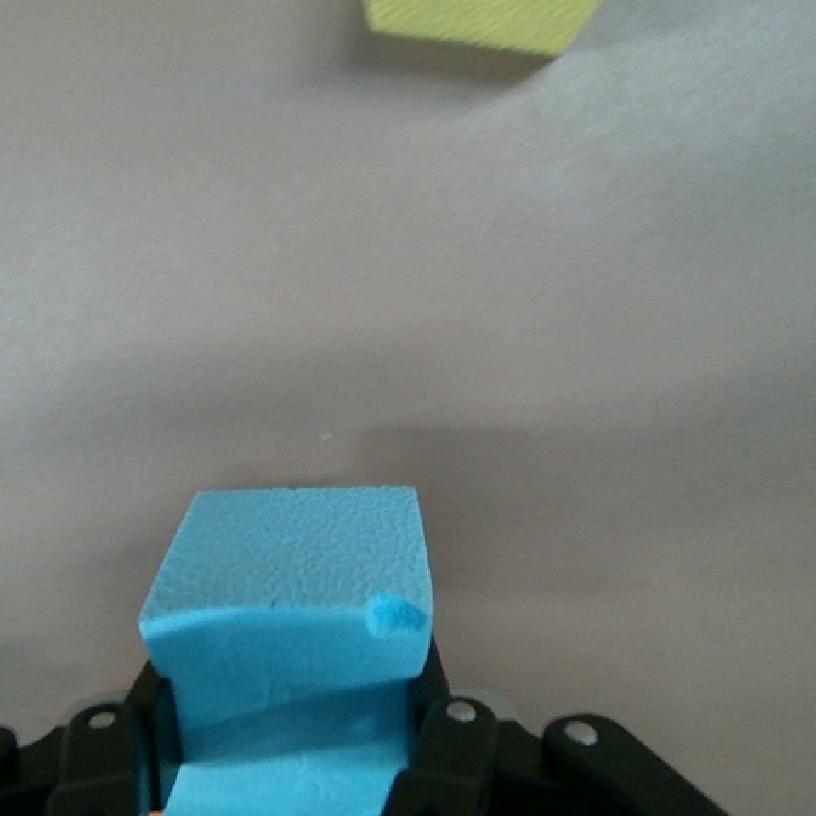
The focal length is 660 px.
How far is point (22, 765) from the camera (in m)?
0.11
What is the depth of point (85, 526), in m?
0.26
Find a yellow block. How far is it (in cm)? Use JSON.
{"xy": [539, 26], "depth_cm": 17.8}
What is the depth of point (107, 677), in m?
0.27
